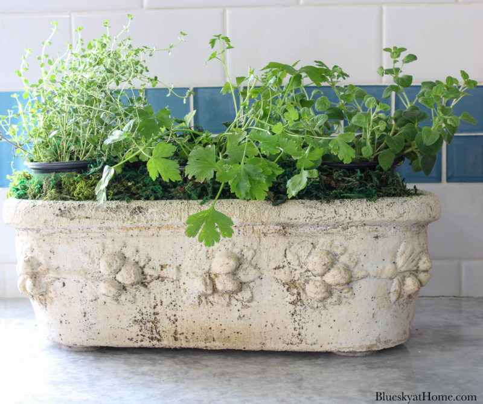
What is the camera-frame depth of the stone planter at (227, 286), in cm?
85.1
